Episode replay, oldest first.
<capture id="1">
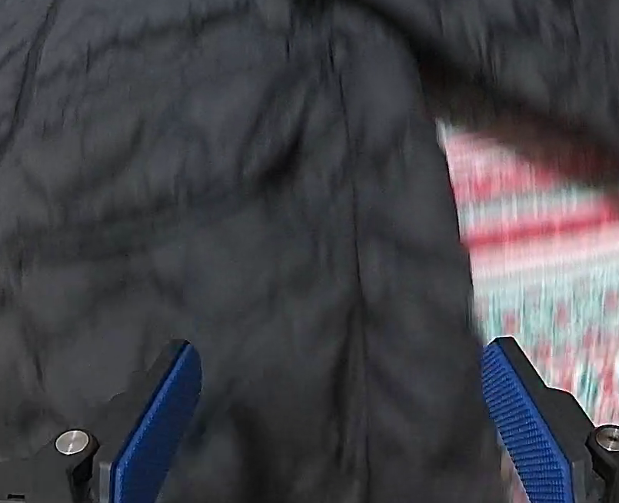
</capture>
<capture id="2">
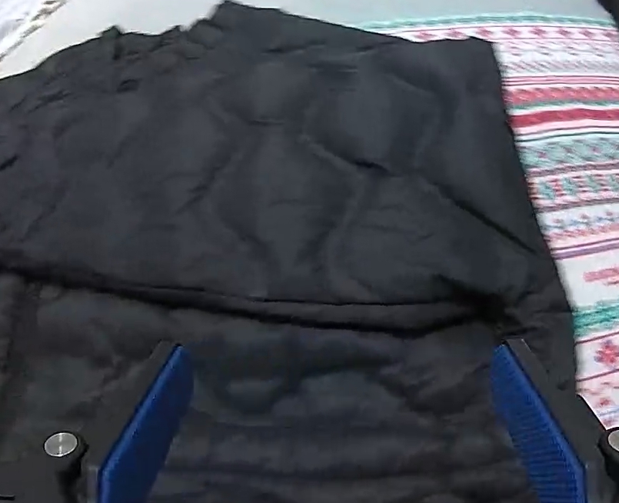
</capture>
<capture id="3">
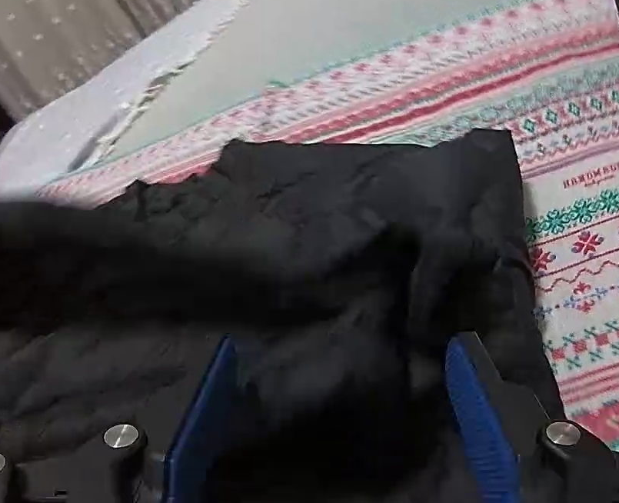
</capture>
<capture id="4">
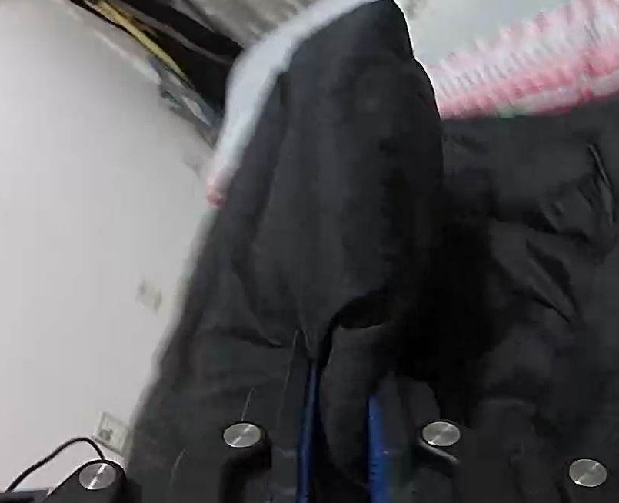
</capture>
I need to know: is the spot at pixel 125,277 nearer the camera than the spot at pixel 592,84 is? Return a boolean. False
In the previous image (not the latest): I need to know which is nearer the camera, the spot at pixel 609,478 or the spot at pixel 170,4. spot at pixel 609,478
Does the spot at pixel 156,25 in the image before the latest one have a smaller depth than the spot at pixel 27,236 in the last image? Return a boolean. False
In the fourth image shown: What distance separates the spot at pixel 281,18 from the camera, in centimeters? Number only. 213.3
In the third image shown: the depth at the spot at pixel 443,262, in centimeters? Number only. 18.9
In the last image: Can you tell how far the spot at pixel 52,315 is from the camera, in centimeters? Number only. 128.5
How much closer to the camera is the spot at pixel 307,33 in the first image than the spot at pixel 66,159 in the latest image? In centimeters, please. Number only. 142.6
